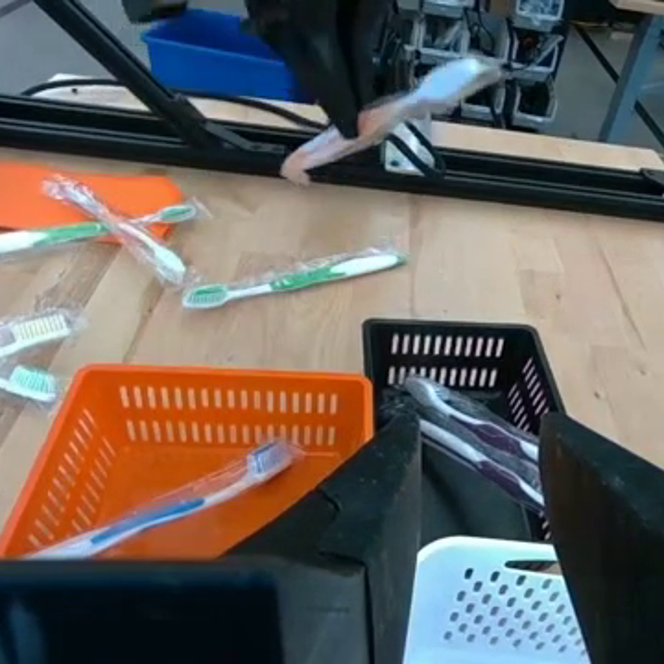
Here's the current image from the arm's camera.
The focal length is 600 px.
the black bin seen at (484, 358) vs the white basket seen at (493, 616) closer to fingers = the white basket
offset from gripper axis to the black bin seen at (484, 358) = right: 3.1 cm / down: 9.6 cm
